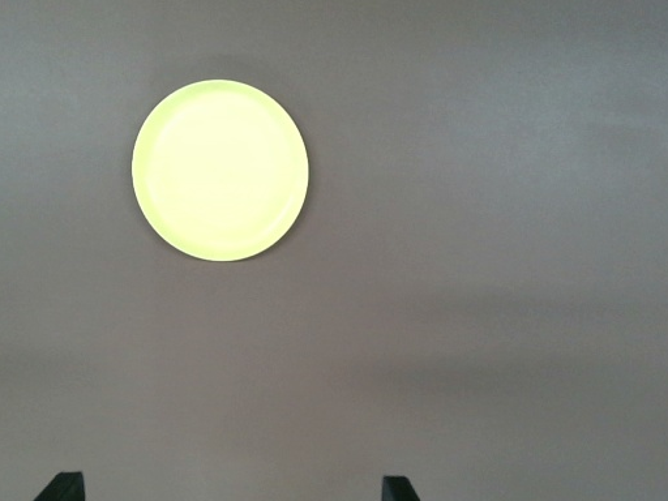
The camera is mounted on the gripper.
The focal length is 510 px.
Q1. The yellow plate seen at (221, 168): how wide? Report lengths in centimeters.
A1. About 18.6 centimeters.

